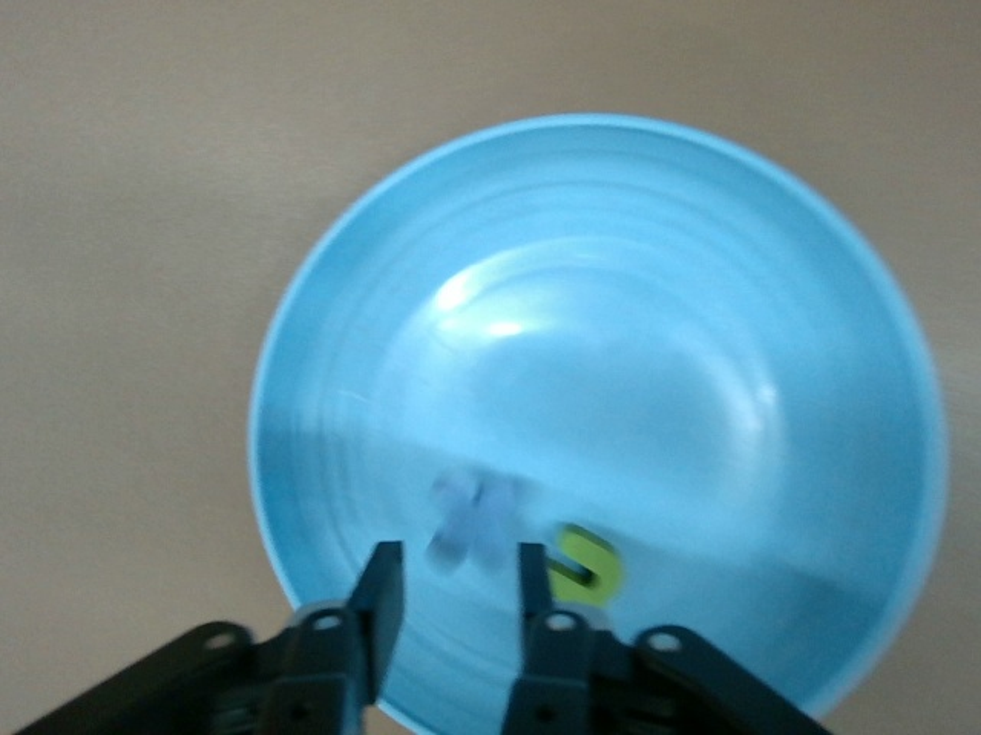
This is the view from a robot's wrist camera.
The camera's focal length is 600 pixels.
yellow-green letter pixel - (583, 562)
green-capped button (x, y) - not in this picture
pixel of the blue plate - (613, 276)
pale blurred letter pixel - (472, 518)
